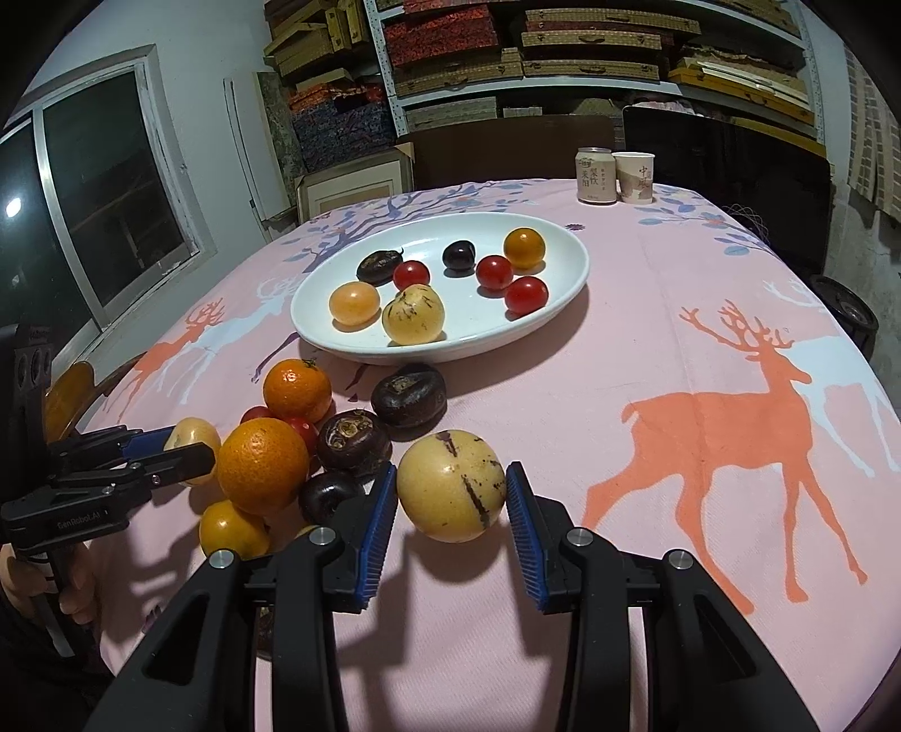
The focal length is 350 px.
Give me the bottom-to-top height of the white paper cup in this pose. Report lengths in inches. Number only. 3.3
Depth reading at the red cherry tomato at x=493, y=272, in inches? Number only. 10.3
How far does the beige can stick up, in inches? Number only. 3.3
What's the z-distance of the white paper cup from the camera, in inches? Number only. 16.0
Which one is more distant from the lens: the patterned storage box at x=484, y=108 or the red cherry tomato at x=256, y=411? patterned storage box
